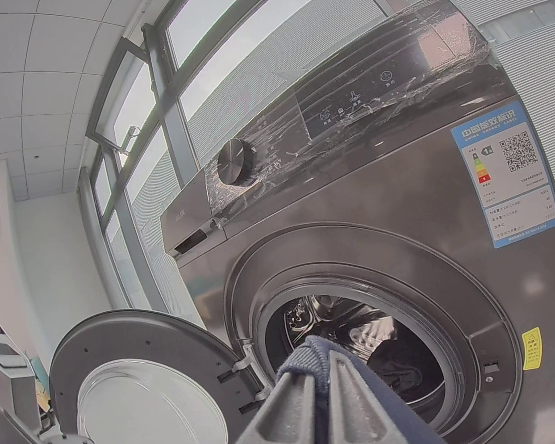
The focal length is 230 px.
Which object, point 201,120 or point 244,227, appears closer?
point 244,227

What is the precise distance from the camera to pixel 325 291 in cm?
26.6

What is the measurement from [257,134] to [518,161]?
0.273 meters

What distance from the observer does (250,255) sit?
13.21 inches

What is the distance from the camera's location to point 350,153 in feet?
0.692

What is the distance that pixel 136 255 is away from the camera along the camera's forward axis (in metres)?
2.291

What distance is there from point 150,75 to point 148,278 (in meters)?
1.860

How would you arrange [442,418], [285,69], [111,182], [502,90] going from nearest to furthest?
[502,90]
[442,418]
[285,69]
[111,182]

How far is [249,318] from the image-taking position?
38.0cm

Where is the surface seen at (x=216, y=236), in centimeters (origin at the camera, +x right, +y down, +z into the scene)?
(-9.6, 2.3, 36.6)

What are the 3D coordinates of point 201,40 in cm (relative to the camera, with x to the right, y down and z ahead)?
(-56.8, -124.5, 135.2)

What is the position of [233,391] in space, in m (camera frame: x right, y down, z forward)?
(-0.089, 0.302, 0.357)

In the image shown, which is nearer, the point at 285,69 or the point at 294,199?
the point at 294,199

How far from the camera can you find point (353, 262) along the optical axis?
0.795ft

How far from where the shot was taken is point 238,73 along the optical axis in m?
1.257

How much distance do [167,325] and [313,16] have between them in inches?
54.89

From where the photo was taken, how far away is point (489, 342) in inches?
6.15

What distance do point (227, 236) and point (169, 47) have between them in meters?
2.027

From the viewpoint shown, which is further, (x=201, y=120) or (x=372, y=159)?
(x=201, y=120)

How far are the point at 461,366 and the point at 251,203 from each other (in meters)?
0.322

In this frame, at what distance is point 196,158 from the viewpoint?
157.5 centimetres

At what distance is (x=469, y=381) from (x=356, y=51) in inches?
15.03

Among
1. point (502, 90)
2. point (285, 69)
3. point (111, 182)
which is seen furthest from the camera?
point (111, 182)
